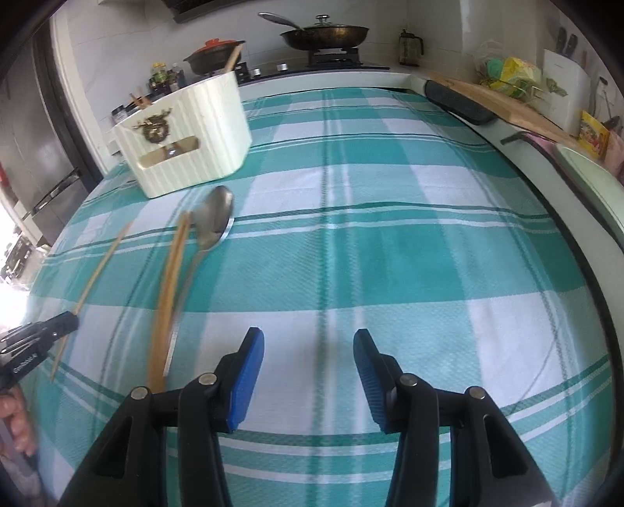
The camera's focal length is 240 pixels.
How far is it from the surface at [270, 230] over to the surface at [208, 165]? 139 millimeters
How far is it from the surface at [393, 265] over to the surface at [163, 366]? 173 millimeters
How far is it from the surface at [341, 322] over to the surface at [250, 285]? 69 millimeters
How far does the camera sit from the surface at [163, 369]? 129 millimeters
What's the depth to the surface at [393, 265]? 160 millimeters
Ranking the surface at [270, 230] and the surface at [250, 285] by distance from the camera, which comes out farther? The surface at [270, 230]
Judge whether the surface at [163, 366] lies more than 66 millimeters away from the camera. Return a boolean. True
